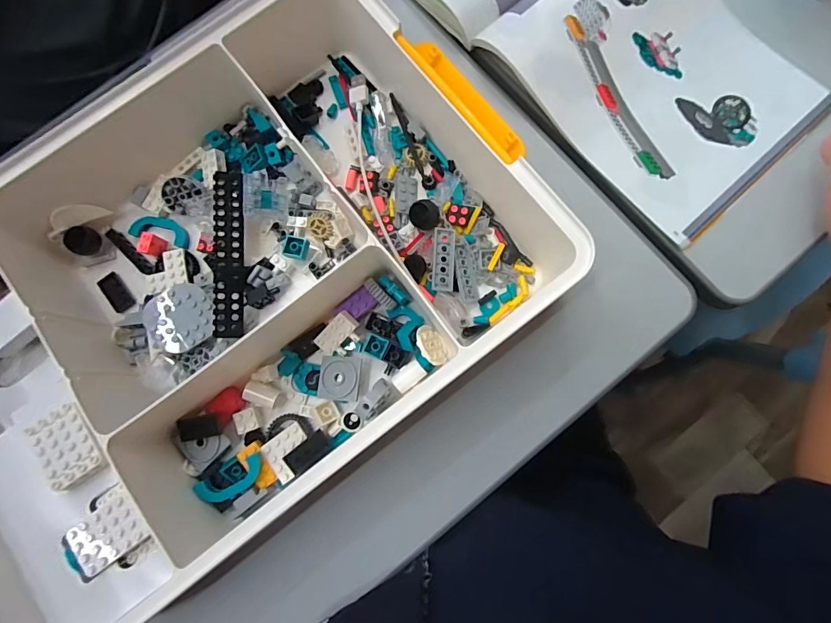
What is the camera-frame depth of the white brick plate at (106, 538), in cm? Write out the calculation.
Opposite edges: (66, 558), (140, 514)
Actual span across the line of sight ≈ 5.2 cm
Span in the image = √((140 - 66)² + (558 - 514)²) = 86 px
Focal length ≈ 420 px
Depth = focal length × actual span / span in the image = 420 × 5.2 / 86 = 25.4 cm
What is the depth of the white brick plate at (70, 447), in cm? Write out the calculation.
Opposite edges: (45, 413), (83, 480)
Actual span across the line of sight ≈ 4.8 cm
Span in the image = √((83 - 45)² + (480 - 413)²) = 77 px
Depth = focal length × actual span / span in the image = 420 × 4.8 / 77 = 26.2 cm
